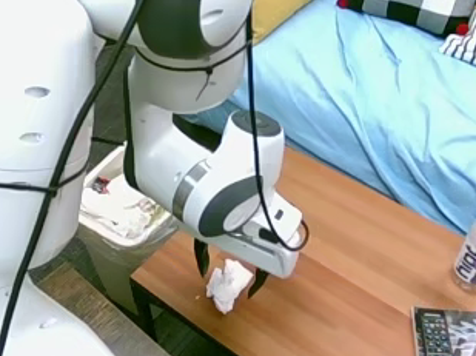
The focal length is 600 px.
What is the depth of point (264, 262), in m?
0.92
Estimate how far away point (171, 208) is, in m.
0.78
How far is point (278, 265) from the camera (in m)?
0.91
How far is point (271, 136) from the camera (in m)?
0.78
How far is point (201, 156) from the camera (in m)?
0.77
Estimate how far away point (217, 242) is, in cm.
94.5
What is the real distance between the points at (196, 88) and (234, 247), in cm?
41.0
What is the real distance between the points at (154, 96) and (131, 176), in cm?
19.0
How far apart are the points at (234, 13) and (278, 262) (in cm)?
56.2
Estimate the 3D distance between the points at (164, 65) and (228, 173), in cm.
22.3
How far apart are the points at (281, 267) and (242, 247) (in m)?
0.07
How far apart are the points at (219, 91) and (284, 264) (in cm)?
39.1
